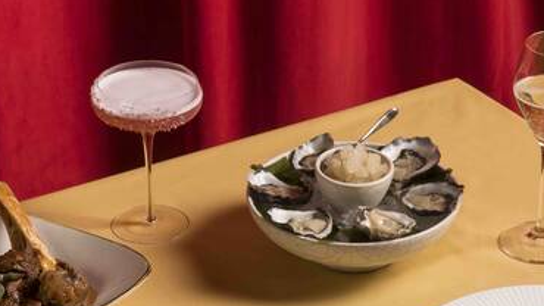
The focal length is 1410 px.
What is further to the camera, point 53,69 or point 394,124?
point 53,69

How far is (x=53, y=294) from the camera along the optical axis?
1.47 metres

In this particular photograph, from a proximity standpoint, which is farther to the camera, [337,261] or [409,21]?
[409,21]

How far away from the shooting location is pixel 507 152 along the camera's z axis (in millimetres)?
1908

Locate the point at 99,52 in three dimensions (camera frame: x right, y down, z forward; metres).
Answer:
(-0.31, -0.18, 2.51)

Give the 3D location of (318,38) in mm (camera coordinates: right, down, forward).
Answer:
(86, -213, 2642)

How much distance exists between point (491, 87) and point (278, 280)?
1307 millimetres

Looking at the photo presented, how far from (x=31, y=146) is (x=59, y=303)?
40.8 inches

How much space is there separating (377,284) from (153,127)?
32 cm

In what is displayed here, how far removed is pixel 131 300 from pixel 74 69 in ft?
3.20

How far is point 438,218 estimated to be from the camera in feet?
5.32

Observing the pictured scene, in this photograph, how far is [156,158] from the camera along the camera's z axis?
8.87 feet

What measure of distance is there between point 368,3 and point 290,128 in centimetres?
81

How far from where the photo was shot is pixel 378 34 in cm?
276

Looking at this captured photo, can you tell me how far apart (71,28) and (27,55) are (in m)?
0.10

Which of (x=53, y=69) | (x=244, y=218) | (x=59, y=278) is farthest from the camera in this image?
(x=53, y=69)

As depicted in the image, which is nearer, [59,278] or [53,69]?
[59,278]

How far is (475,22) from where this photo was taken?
2759 millimetres

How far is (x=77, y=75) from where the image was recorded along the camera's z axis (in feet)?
8.16

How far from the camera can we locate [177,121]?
1.67 m

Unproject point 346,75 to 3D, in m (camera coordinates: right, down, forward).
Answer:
(0.14, -0.15, 2.72)

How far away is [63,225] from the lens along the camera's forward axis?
1648 mm

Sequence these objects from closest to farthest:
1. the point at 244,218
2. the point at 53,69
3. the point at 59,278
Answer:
1. the point at 59,278
2. the point at 244,218
3. the point at 53,69
